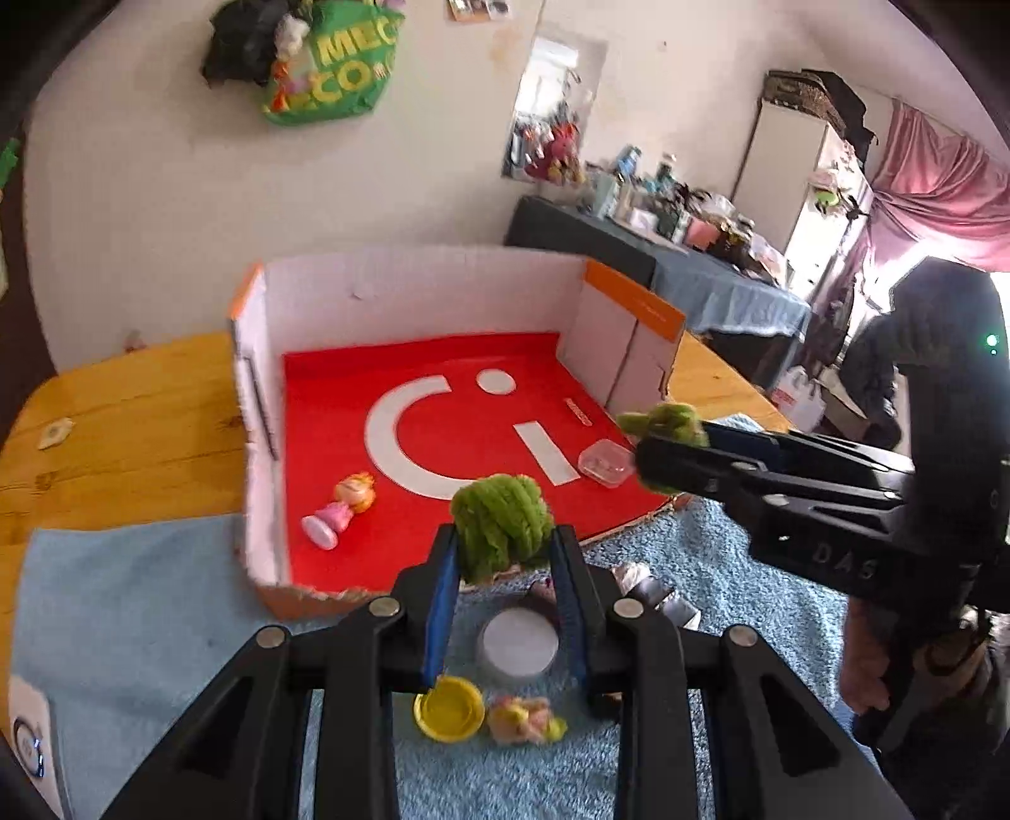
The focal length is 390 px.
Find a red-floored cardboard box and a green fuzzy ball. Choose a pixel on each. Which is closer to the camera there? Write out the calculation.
Red-floored cardboard box: at (442, 354), depth ≈ 34.4 cm
Green fuzzy ball: at (502, 527), depth ≈ 11.5 cm
Comparison: 11.5 < 34.4
Closer to the camera: green fuzzy ball
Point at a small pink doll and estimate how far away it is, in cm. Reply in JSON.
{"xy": [341, 508], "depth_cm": 20.1}
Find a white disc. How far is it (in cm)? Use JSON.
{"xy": [519, 642], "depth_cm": 17.2}
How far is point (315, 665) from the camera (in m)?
0.06
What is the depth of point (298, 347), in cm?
27.9
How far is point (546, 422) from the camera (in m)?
0.32
